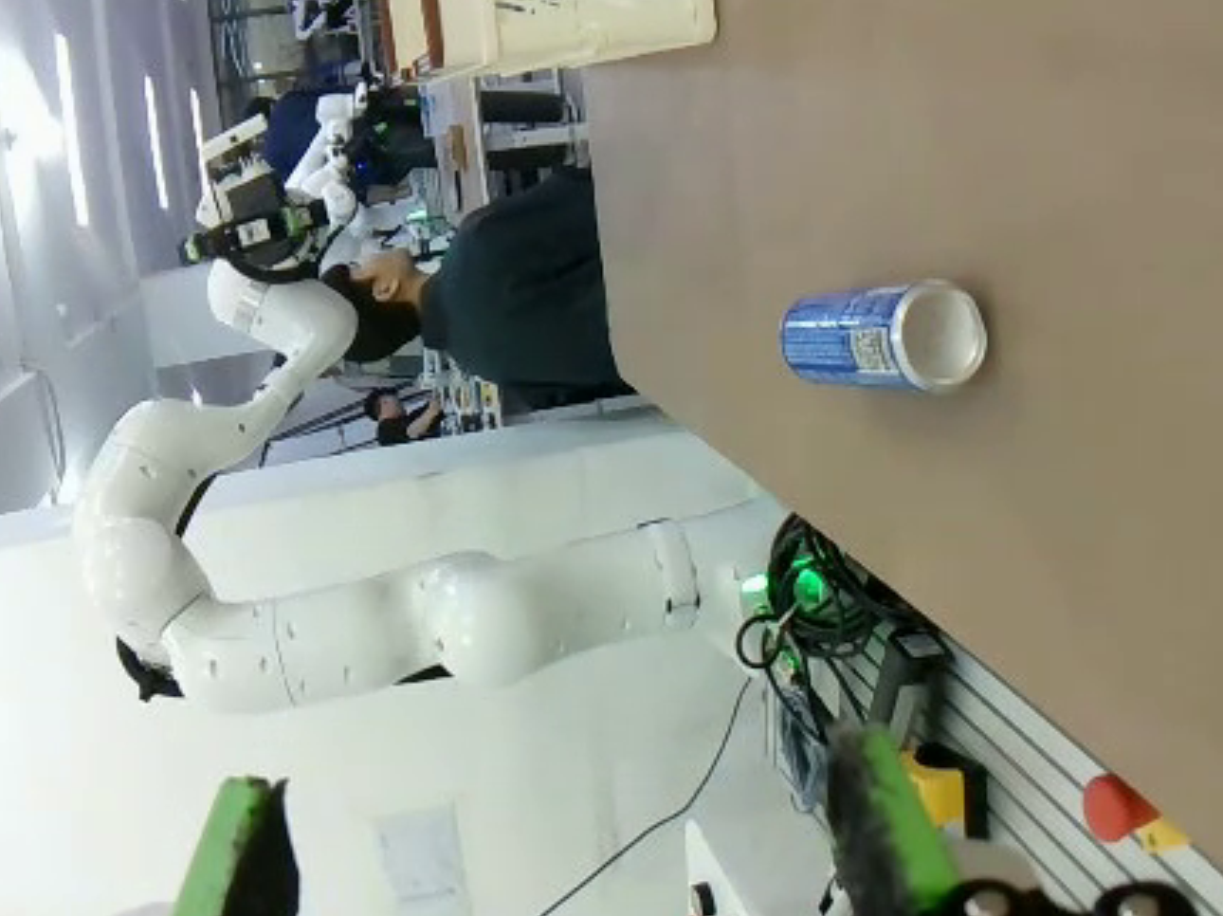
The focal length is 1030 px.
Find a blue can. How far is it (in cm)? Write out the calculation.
Pixel: (883, 331)
Edges: (884, 288), (884, 388)
Span in pixels = 388 - 288 = 100 px
Real span ~ 4.7 cm
Depth = focal length * real span / span in pixels = 1030 * 4.7 / 100 = 48.4 cm
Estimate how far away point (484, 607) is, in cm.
92.7
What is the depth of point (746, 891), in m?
1.086
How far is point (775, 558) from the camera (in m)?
0.964
